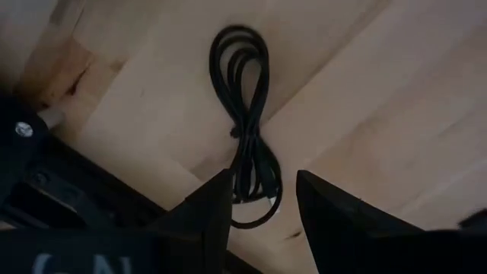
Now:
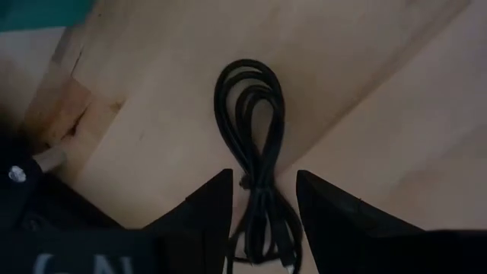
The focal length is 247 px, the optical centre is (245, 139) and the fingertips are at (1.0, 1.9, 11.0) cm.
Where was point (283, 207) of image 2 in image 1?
[267, 151]
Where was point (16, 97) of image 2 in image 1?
[11, 57]
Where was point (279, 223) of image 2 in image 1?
[263, 163]
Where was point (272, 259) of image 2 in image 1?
[257, 198]
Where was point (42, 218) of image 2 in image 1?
[49, 172]
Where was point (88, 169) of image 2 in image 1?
[87, 129]
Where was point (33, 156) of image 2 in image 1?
[38, 113]
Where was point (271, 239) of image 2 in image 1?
[255, 181]
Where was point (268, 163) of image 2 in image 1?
[254, 116]
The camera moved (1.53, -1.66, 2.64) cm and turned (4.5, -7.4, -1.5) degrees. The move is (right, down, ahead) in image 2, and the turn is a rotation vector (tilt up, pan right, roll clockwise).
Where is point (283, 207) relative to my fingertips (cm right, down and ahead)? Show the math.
Same point in image 1: (267, 151)
Lens distortion: small
Corrected for the turn = (267, 151) rotated by (-4.5, 7.4, 1.5) degrees = (299, 172)
Shift in y = 172 - 207 = -35 px
Pixels from centre = 172 - 139 = 33 px
Depth = (focal length * move down - pixels from centre * move ahead) / shift = (247 * (-1.66) - 33 * 2.64) / (-35) = (-410.02 - 87.12) / (-35) = -497.14 / (-35) = 14.2 cm
Right of the camera = (x - centre x) * depth / focal length = (283 - 245) * 14.2 / 247 = 2.2 cm
Down from the camera = (y - centre y) * depth / focal length = (207 - 139) * 14.2 / 247 = 3.9 cm
Offset = (right, down, depth) - fingertips = (2.2, 3.9, 14.2) - (1.0, 1.9, 11.0) = (1.2, 2.0, 3.2) cm
Between the fingers? no
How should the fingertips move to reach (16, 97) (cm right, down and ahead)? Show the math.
Same point in image 1: (11, 57)
Lens distortion: small
Corrected for the turn = (11, 57) rotated by (-4.5, 7.4, 1.5) degrees = (71, 80)
Shift in x = 71 - 16 = 55 px
Pixels from centre = 71 - 245 = -174 px
Depth = (focal length * move right - pixels from centre * move ahead) / shift = (247 * 1.53 - (-174) * 2.64) / 55 = (377.91 - (-459.36)) / 55 = 837.27 / 55 = 15.2 cm
Right of the camera: about -14.3 cm
Down from the camera: about -2.6 cm
Offset = (right, down, depth) - fingertips = (-14.3, -2.6, 15.2) - (1.0, 1.9, 11.0) = (-15.3, -4.5, 4.2) cm
Between the fingers? no
